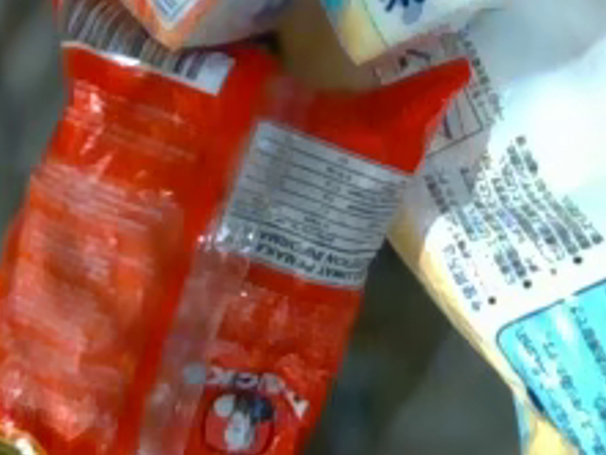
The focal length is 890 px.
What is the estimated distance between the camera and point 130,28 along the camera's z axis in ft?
0.637

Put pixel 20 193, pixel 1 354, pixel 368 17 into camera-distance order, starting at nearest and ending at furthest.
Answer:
1. pixel 368 17
2. pixel 1 354
3. pixel 20 193

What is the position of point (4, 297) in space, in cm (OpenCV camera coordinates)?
(-7.0, 1.6, 20.8)

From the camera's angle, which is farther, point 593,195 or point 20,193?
point 20,193

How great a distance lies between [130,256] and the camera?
0.639ft

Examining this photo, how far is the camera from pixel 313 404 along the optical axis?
22.3 centimetres

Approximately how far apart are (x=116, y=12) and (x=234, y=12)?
0.090 feet

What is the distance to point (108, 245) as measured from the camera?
0.195 meters

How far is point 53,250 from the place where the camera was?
19.9cm

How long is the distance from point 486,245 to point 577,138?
0.115 ft

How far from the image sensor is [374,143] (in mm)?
195

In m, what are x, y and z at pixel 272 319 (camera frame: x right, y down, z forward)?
(-0.007, 0.021, 0.207)

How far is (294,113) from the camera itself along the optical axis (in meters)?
0.192

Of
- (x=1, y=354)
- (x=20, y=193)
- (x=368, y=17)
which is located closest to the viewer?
(x=368, y=17)

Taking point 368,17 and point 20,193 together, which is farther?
point 20,193

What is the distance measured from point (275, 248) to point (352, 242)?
0.057 feet

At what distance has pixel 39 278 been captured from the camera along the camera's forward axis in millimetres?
201

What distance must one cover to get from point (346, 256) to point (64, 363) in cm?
6.9

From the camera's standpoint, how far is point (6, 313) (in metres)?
0.207

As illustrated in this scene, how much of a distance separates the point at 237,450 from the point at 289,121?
0.084 m

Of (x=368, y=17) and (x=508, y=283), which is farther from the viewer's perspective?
(x=508, y=283)

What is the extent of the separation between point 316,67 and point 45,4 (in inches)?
3.19

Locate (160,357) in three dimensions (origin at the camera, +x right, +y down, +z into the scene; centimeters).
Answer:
(-3.3, 3.0, 20.5)
